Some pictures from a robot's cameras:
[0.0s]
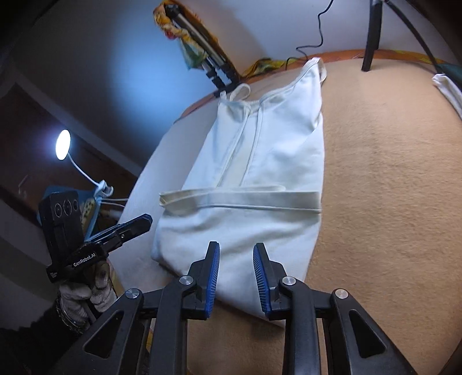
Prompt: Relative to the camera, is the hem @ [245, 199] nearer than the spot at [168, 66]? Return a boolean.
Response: true

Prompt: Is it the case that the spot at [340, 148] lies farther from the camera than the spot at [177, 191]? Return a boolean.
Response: false

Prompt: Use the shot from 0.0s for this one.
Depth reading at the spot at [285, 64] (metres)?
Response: 0.333 m

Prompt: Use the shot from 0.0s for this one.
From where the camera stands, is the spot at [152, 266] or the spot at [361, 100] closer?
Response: the spot at [361, 100]

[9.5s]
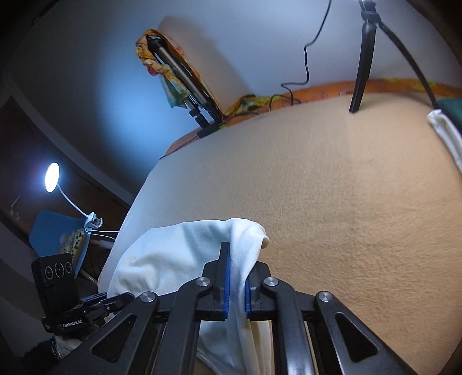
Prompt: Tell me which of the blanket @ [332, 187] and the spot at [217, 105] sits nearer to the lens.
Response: the blanket @ [332, 187]

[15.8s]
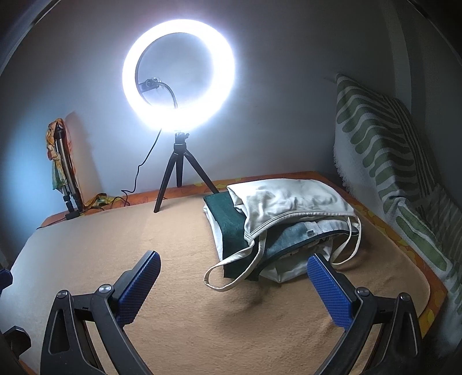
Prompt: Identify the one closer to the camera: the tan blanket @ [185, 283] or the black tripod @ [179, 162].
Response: the tan blanket

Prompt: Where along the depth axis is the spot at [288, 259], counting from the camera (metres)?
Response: 0.252 m

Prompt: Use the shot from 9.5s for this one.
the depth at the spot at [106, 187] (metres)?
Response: 1.531 m

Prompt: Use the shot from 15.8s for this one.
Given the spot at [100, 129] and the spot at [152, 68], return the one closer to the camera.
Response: the spot at [152, 68]

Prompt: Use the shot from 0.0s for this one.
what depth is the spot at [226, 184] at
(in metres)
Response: 0.227 m

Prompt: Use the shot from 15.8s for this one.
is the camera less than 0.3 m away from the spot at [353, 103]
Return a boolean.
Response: false

